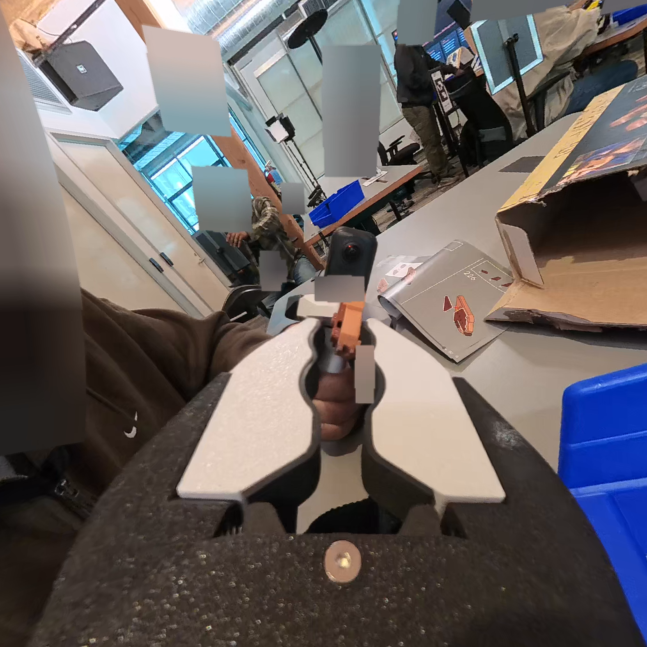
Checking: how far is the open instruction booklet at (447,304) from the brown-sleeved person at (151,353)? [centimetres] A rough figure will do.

36 cm

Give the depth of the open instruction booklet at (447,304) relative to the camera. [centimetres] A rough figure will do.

33 cm

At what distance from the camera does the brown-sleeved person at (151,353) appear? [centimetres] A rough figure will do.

41 cm

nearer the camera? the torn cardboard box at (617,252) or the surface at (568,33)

the torn cardboard box at (617,252)

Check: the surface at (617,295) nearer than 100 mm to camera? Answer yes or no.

no

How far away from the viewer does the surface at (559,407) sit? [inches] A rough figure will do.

8 in

